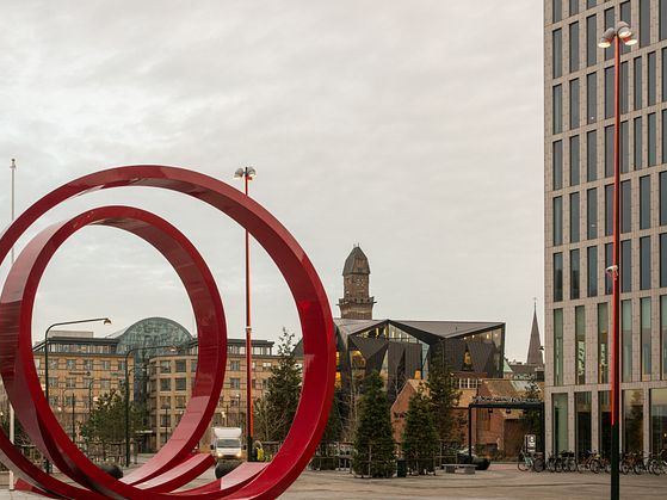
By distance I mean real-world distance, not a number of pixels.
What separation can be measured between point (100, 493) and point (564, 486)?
90.5ft

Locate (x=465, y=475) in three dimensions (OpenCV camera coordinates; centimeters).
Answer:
(577, 984, 5136)

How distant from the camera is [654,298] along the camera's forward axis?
56.5 metres

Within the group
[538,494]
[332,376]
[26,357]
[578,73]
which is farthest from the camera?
[578,73]

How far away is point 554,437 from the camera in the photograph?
2475 inches

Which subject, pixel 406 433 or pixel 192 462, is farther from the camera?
pixel 406 433

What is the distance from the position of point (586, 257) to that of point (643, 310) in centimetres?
484

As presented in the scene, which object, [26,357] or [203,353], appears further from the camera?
[203,353]

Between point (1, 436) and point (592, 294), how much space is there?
1840 inches

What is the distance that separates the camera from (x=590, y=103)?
60.9 meters

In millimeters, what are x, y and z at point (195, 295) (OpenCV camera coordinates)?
(-2561, 839, 21658)

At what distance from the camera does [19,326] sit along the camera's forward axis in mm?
16946

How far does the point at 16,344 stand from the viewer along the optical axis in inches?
663

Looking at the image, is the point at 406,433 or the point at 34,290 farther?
the point at 406,433

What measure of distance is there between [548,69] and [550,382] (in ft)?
55.1

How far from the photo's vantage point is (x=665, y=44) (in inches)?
2225

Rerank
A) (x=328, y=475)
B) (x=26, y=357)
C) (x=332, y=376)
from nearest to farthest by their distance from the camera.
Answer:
(x=26, y=357)
(x=332, y=376)
(x=328, y=475)

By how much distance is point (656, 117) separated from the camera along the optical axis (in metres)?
56.8

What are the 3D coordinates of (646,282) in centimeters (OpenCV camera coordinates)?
(1512, 156, 5724)

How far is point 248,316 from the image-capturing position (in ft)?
128

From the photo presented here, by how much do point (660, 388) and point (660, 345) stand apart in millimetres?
2030

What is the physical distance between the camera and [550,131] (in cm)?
6337

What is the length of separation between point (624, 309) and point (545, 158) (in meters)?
9.81
